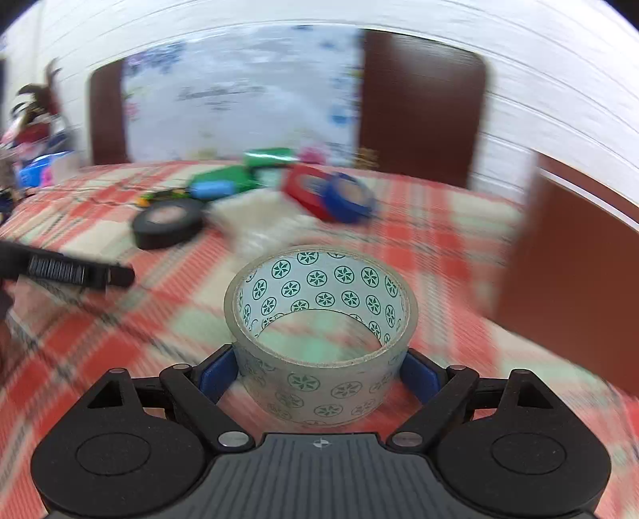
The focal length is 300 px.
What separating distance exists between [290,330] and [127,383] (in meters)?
0.096

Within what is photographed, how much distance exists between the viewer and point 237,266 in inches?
8.56

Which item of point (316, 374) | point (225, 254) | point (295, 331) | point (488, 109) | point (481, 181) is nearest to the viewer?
point (316, 374)

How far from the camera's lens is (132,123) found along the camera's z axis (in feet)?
1.498

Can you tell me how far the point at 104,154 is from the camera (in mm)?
512

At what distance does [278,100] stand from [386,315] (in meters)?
0.421

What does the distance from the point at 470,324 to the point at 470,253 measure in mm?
101

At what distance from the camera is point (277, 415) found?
11.0 cm

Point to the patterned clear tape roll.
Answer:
(322, 339)

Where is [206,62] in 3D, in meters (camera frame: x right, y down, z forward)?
(-0.201, -0.377, 0.378)

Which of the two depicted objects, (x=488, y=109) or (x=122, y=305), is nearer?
(x=122, y=305)

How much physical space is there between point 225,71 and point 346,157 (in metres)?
0.259

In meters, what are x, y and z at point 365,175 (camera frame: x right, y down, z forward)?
(0.060, -0.150, 0.400)

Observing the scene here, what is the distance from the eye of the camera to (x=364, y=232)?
0.902 feet

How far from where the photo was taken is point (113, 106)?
438 mm

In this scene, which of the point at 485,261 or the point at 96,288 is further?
the point at 485,261

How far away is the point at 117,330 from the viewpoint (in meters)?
0.152

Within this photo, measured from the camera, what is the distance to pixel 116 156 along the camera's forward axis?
1.671ft
